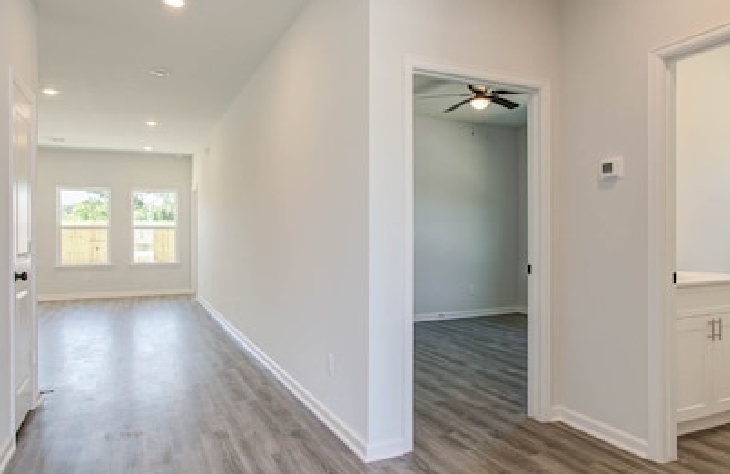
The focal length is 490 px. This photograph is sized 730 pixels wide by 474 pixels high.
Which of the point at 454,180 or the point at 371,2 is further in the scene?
the point at 454,180

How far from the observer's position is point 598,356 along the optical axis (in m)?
3.02

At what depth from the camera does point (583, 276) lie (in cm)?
311

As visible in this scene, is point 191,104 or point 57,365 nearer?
point 57,365

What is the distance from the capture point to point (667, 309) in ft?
8.85

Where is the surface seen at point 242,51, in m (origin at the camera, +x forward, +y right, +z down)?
(4.51, -1.13, -1.70)

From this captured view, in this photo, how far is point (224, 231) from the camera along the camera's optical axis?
6719 mm

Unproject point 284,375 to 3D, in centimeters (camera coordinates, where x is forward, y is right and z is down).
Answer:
(408, -68, 115)

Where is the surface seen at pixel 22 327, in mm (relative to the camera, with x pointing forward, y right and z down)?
(3183, -2244, 594)

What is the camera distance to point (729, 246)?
3.99m

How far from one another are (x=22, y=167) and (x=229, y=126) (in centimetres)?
340

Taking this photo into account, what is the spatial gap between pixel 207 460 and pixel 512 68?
9.69ft

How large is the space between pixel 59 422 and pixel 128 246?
23.5ft

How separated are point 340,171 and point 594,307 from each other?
177 cm

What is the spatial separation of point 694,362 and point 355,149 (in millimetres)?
2448

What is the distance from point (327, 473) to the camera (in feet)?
8.39

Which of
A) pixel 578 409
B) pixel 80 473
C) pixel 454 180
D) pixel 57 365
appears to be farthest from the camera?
pixel 454 180

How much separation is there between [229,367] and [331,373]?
1832 millimetres

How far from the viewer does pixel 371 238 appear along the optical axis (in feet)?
8.86

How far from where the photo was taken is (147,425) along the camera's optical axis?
3190mm

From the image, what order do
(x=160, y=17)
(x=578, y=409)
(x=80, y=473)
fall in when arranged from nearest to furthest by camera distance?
(x=80, y=473) < (x=578, y=409) < (x=160, y=17)

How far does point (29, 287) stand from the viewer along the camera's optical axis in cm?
340

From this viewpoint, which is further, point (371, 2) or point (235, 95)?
point (235, 95)
